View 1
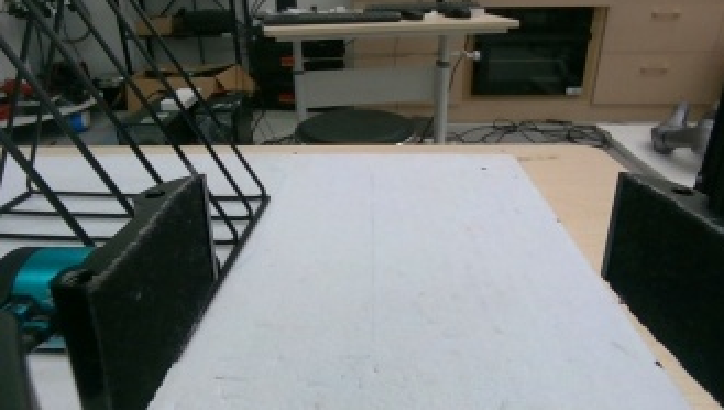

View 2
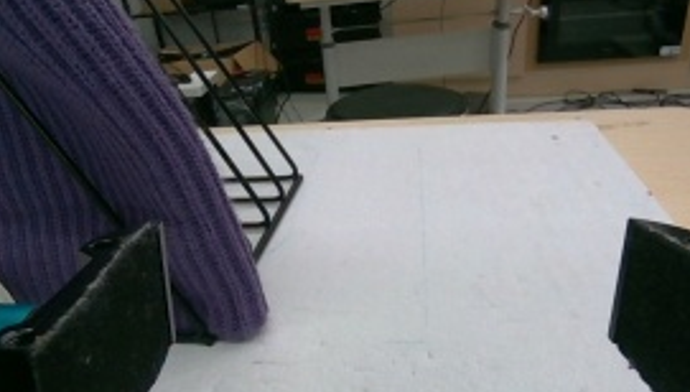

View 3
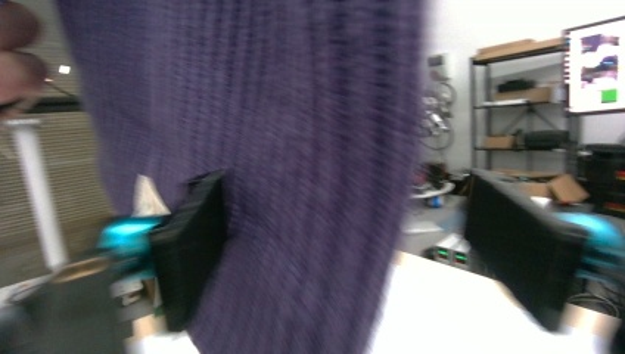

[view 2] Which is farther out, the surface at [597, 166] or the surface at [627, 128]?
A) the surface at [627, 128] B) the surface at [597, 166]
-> A) the surface at [627, 128]
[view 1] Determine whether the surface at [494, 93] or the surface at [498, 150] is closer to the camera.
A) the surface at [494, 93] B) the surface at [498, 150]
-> B) the surface at [498, 150]
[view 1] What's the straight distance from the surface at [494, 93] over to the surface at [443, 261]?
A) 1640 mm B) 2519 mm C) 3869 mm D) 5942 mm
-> B) 2519 mm
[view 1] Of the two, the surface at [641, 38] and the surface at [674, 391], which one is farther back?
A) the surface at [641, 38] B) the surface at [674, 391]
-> A) the surface at [641, 38]
